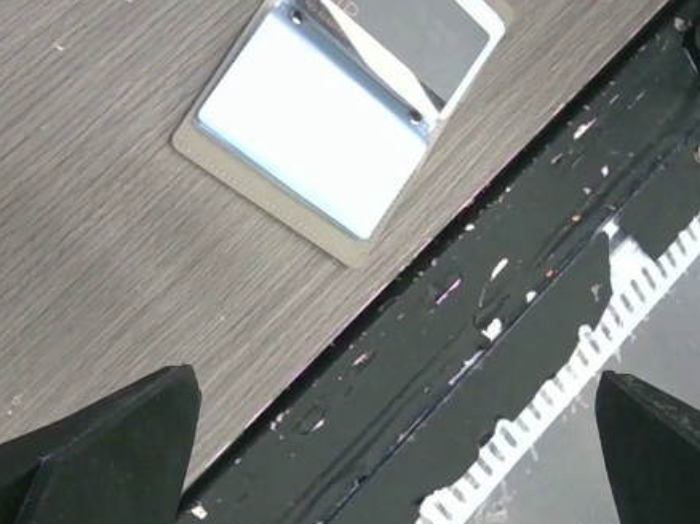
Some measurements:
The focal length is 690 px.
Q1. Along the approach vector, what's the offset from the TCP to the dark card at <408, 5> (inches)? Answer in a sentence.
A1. Projected onto the approach axis, the distance from the fingertips to the dark card at <408, 5> comes to 9 inches.

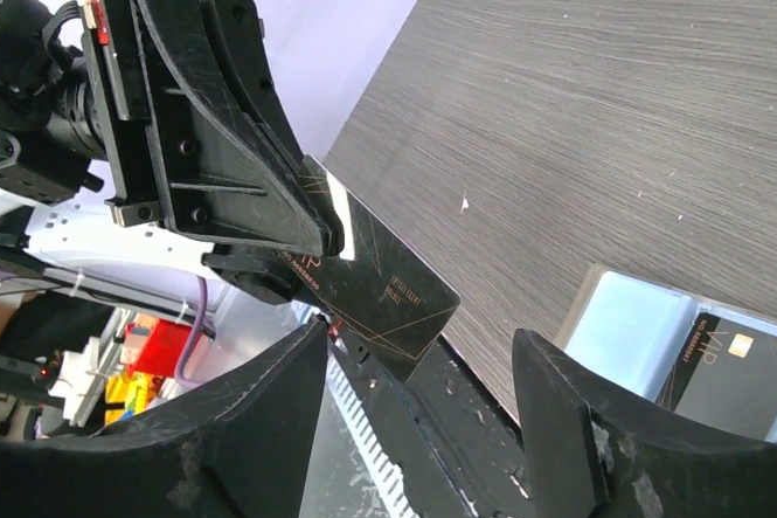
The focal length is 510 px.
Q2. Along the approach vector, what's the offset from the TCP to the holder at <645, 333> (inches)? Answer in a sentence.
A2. Projected onto the approach axis, the distance from the fingertips to the holder at <645, 333> comes to 3 inches.

